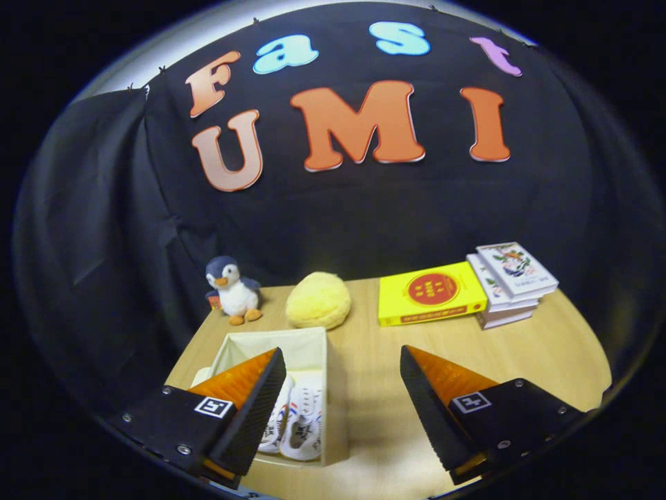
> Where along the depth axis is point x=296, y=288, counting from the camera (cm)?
It's 52.7 cm away.
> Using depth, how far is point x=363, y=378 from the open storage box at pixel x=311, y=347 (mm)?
Straight line: 137 mm.
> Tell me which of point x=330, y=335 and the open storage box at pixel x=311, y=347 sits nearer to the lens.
The open storage box at pixel x=311, y=347 is closer to the camera.
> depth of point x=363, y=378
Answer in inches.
14.7 in.
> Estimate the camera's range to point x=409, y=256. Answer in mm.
Maybe 716 mm.
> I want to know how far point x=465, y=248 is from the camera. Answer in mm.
About 661 mm.
